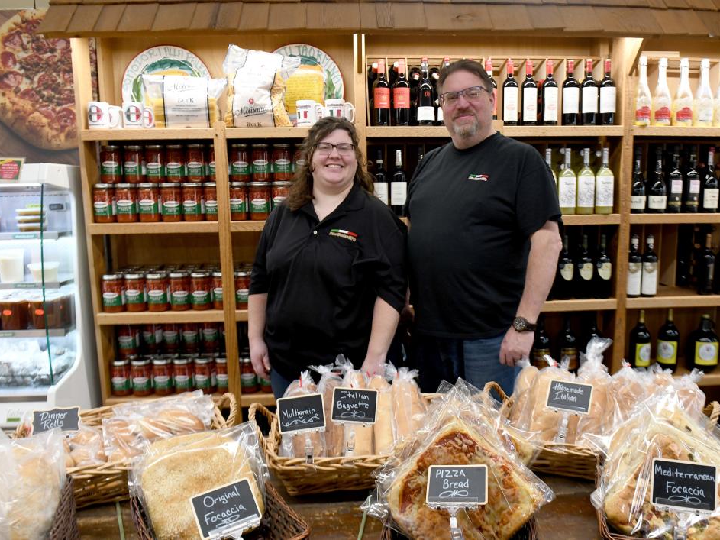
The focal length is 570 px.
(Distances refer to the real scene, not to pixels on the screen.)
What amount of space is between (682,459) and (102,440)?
3.83 ft

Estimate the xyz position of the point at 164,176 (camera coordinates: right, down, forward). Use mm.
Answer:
(-944, -450, 2735)

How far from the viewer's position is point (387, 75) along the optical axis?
2882mm

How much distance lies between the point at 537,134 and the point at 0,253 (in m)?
2.46

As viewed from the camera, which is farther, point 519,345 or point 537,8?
point 537,8

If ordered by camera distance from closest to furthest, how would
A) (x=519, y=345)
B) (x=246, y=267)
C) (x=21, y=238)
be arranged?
1. (x=519, y=345)
2. (x=21, y=238)
3. (x=246, y=267)

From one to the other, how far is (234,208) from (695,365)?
2.70 m

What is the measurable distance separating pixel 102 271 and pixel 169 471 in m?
2.10

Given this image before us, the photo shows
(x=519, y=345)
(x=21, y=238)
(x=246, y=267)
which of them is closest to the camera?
(x=519, y=345)

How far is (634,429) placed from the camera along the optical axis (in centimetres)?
105

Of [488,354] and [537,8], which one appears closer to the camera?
[488,354]

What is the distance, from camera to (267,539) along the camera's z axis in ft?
3.28

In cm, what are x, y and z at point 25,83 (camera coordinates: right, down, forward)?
(-186, -104, 316)

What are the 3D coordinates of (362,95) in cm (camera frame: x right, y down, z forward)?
(1, -81, 263)

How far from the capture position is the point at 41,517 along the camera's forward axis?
94 cm

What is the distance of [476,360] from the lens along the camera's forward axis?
1992 mm

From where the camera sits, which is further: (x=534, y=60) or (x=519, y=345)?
(x=534, y=60)

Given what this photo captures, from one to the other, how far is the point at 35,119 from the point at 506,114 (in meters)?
2.58

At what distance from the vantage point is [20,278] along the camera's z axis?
2.46 m

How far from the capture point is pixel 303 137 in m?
2.69

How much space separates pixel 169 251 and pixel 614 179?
238 cm

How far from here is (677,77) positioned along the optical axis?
312 centimetres

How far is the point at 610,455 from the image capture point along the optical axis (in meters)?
1.05
